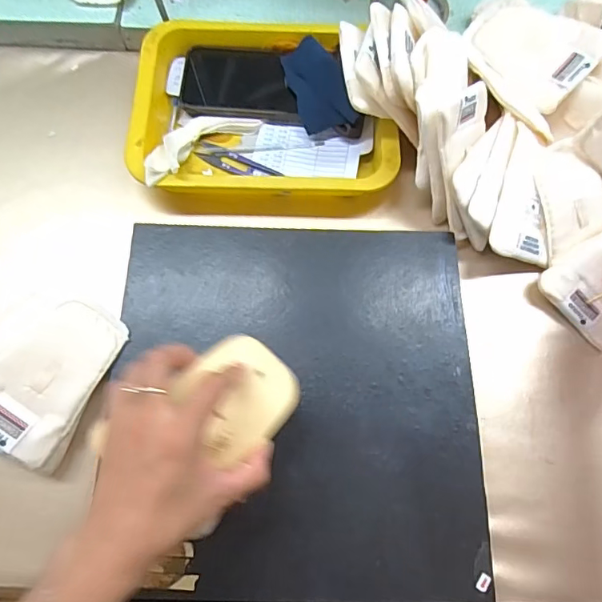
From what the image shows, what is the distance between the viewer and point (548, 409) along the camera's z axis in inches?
16.89

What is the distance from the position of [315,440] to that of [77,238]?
0.978 feet

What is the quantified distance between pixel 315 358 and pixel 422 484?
0.429 feet

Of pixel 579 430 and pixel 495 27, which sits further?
pixel 495 27

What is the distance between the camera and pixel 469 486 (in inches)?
15.13

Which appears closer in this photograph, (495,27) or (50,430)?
(50,430)

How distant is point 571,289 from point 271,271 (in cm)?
27.3

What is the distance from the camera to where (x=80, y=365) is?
0.40 m

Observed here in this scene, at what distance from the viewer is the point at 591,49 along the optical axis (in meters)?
0.45

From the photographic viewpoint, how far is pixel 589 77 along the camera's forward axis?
1.510 feet

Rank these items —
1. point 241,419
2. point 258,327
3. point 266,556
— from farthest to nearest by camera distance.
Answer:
point 258,327, point 266,556, point 241,419

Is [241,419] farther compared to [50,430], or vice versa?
[50,430]

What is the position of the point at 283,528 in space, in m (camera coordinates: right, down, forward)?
(-0.013, 0.177, 0.380)

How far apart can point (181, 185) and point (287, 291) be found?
14.0 centimetres

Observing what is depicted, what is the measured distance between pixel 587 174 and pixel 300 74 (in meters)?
0.29

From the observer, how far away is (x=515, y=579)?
384 mm

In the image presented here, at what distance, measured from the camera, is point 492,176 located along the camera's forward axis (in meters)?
0.43

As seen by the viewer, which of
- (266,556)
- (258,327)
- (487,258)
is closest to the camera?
(266,556)

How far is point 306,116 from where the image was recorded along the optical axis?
0.49 metres

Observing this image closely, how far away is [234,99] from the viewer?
2.591 ft

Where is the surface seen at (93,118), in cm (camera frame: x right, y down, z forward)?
(-21.7, -19.1, 51.0)

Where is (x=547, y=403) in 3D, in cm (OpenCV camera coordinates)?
(21.8, 9.0, 43.1)

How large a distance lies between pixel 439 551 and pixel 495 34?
1.590ft
